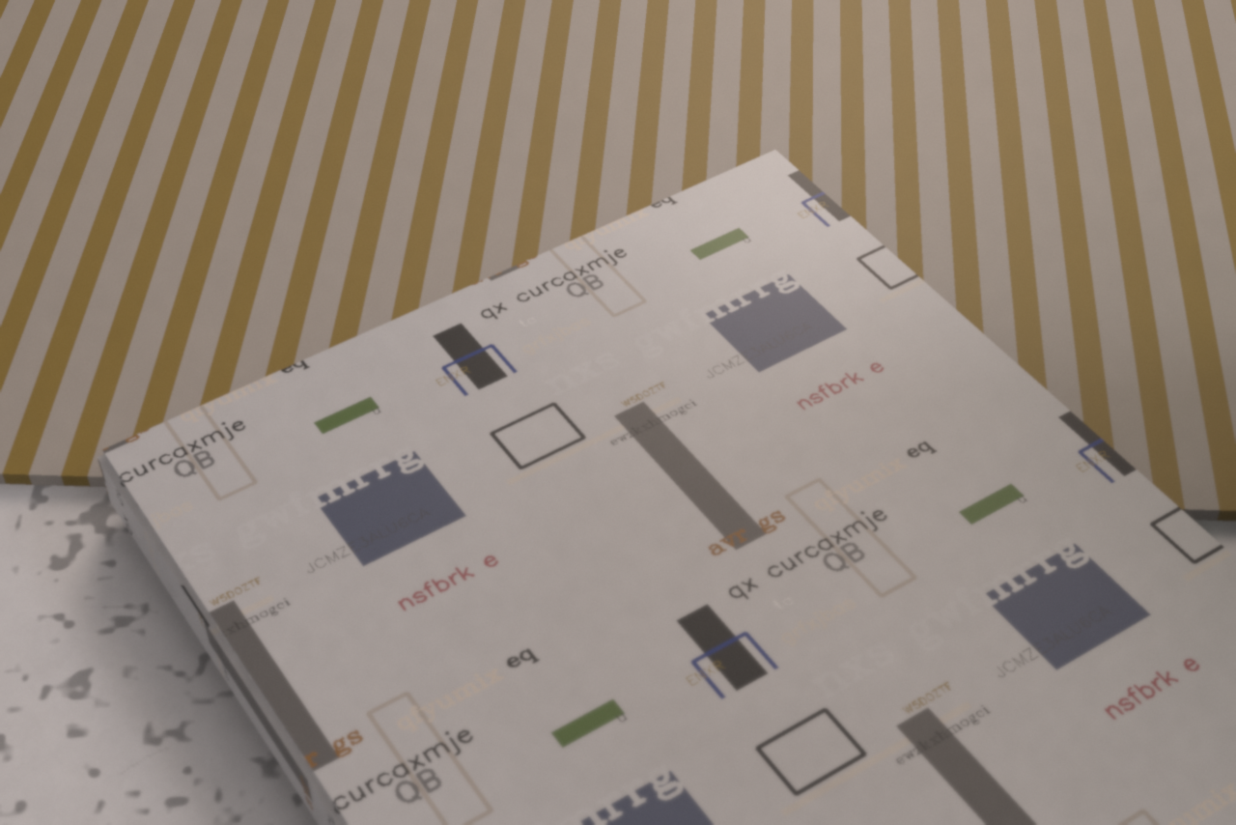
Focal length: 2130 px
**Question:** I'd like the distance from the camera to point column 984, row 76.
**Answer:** I'd estimate 0.372 metres.

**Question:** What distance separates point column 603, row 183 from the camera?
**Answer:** Estimated at 0.355 metres.

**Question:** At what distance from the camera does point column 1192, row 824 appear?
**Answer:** Its depth is about 0.253 metres.

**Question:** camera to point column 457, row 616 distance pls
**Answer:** About 0.278 metres.

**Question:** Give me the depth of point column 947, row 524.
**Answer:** Depth: 0.287 metres.

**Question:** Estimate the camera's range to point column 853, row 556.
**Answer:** 0.283 metres, roughly.

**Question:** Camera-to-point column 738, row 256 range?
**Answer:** The camera is 0.325 metres from point column 738, row 256.

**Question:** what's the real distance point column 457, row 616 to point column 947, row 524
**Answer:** Straight line: 0.067 metres.

